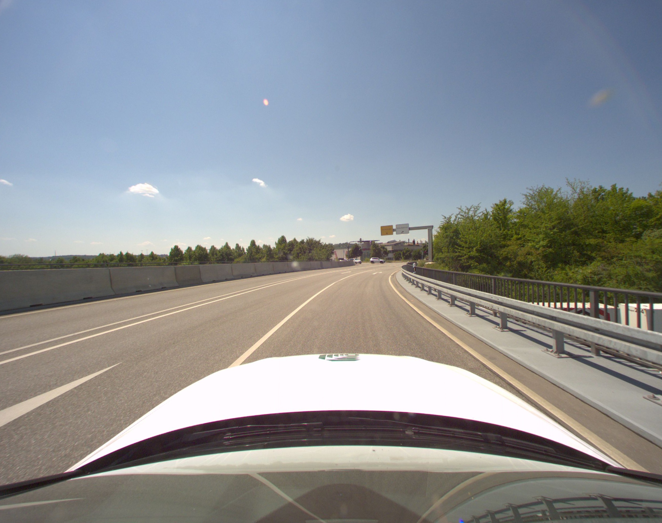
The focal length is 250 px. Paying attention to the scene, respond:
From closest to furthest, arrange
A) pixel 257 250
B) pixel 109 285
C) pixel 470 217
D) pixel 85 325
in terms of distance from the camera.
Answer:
pixel 85 325
pixel 109 285
pixel 470 217
pixel 257 250

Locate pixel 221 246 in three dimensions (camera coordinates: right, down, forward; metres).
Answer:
(-36.80, -4.26, 79.95)

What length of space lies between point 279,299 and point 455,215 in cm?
3475

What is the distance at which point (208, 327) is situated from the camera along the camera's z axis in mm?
5767

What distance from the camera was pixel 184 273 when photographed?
14431 millimetres

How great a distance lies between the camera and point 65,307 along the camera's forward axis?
817cm

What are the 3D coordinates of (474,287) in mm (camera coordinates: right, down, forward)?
(4029, 785, 7178)

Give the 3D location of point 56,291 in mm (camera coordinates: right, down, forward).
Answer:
(-9442, 1043, 8384)

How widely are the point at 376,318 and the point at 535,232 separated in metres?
34.5

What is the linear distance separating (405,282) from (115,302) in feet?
47.2

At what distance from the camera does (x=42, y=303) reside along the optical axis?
786 centimetres

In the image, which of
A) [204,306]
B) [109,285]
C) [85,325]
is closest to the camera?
[85,325]

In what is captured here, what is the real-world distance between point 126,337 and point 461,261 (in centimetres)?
3634

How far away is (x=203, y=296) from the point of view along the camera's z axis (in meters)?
11.0

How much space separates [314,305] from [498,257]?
106 feet

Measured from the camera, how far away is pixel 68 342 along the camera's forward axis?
15.6ft

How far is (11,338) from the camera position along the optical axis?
194 inches

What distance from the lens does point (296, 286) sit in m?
14.5

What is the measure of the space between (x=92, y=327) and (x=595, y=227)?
4459 cm

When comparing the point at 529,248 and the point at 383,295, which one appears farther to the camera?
the point at 529,248

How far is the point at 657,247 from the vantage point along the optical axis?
22.9 metres

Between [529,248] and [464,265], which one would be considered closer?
[529,248]

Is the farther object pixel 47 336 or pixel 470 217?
pixel 470 217
